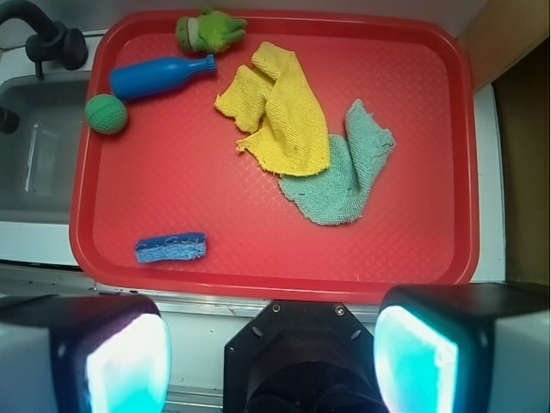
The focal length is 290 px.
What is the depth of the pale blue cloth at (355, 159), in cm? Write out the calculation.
Actual size ≈ 12.3 cm
Opposite edges: (304, 214), (384, 130)
Size in pixels = √((384 − 304)² + (214 − 130)²) = 116 px
Depth = focal length × actual size ÷ size in pixels = 290 × 12.3 ÷ 116 = 30.8 cm
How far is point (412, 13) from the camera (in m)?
0.29
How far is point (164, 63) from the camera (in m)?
0.30
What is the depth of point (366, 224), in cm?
29.6
